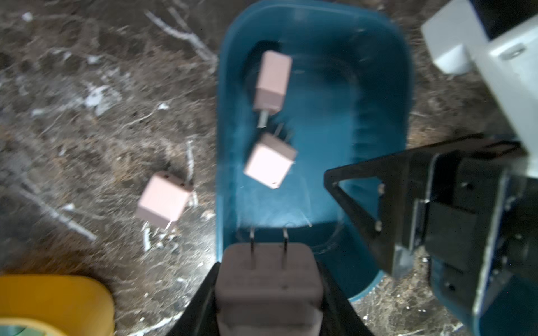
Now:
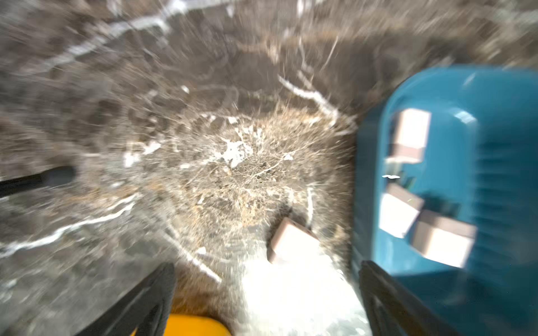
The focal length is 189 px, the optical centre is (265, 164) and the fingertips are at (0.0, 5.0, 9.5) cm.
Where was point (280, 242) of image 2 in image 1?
[144, 194]
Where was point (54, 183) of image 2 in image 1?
out of view
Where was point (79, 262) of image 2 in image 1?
out of view
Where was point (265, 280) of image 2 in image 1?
[145, 235]
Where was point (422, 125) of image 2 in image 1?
[283, 70]
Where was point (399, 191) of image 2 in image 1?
[271, 140]
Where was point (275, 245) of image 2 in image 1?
[141, 199]
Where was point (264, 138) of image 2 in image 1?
[134, 83]
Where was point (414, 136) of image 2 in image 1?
[275, 81]
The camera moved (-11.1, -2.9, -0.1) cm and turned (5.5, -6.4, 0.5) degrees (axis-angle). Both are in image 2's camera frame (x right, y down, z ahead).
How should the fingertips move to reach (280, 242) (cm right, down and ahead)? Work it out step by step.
Match in image 1: (144, 194)
Lens distortion: small
Without the rotation = (144, 194) rotated by (-5.5, 6.4, -0.5) degrees = (170, 211)
Disparity in x = 170 - 280 = -110 px
Pixels from centre = 170 - 265 = -95 px
Depth = (focal length * move right - pixels from centre * move ahead) / disparity = (189 * (-11.1) - (-95) * (-0.1)) / (-110) = (-2097.9 - 9.5) / (-110) = -2107.4 / (-110) = 19.2 cm
Right of the camera ~ 1.5 cm
Down from the camera ~ 7.5 cm
From the fingertips = (right, down, depth) - fingertips = (1.5, 7.5, 19.2) - (0.0, 5.0, 9.5) = (1.5, 2.5, 9.7) cm
Between the fingers? no
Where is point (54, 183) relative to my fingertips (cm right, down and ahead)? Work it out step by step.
Match in image 1: out of view, so can't triangulate
Depth ~ 19.5 cm
Right of the camera ~ -22.0 cm
Down from the camera ~ 1.9 cm
From the fingertips = (right, down, depth) - fingertips = (-22.0, 1.9, 19.5) - (0.0, 5.0, 9.5) = (-22.0, -3.1, 10.0) cm
Between the fingers? no
